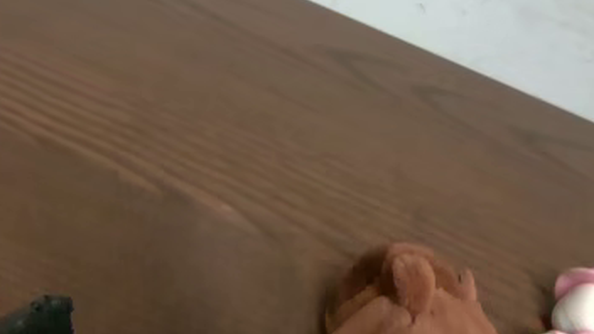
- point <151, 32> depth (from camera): 44.3 cm
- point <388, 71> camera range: 52.5 cm
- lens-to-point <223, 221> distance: 31.8 cm
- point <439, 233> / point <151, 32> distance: 27.3 cm
